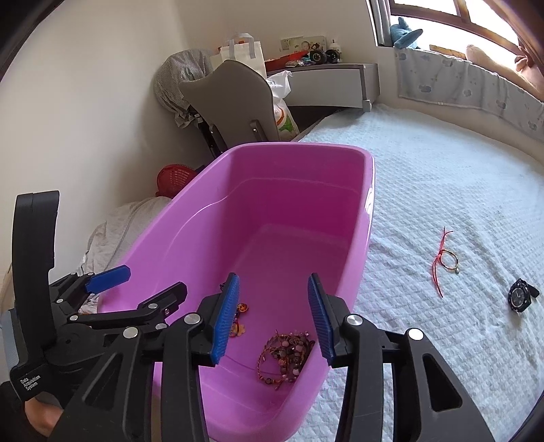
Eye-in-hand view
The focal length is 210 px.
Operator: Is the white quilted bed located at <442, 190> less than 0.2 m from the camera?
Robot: Nope.
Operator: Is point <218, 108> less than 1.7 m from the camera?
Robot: Yep.
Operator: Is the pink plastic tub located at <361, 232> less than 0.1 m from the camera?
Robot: Nope.
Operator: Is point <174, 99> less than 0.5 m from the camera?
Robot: Nope.
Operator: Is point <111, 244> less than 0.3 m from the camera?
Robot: Nope.
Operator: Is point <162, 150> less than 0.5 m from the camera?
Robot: Nope.
